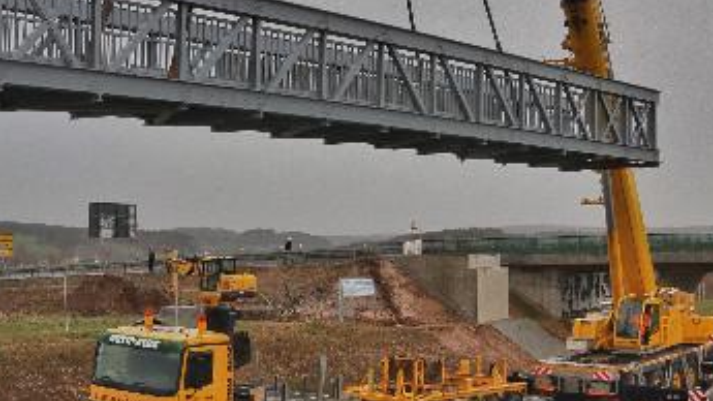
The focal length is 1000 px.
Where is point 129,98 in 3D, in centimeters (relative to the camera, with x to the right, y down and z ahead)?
(-404, -182, 1759)

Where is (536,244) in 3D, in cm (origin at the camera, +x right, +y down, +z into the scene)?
(1017, 252, 5819)

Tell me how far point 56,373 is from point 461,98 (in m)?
13.1

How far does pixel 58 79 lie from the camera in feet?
54.0

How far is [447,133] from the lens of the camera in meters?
24.3

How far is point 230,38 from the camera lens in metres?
19.3

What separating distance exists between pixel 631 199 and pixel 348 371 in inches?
469

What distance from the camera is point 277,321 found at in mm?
45475

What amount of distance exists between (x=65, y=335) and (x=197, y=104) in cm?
1610

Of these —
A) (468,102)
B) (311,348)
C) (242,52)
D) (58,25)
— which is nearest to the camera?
(58,25)

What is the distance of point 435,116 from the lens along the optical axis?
78.8ft

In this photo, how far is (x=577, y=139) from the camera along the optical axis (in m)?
28.9

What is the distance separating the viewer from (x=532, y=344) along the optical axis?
52.2 metres

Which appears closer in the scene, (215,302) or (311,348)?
(215,302)

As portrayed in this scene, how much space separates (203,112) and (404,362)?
26.8 ft

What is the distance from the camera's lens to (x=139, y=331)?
59.2 feet

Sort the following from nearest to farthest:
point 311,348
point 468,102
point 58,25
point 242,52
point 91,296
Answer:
point 58,25, point 242,52, point 468,102, point 311,348, point 91,296

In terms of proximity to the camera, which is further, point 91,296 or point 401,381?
point 91,296

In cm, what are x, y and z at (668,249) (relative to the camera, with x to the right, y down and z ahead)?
(1589, 247, 5287)

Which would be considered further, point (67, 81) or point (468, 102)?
point (468, 102)

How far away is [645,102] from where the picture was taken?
1295 inches

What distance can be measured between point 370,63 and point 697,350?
1454 cm

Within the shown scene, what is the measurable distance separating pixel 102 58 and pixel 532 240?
144 feet
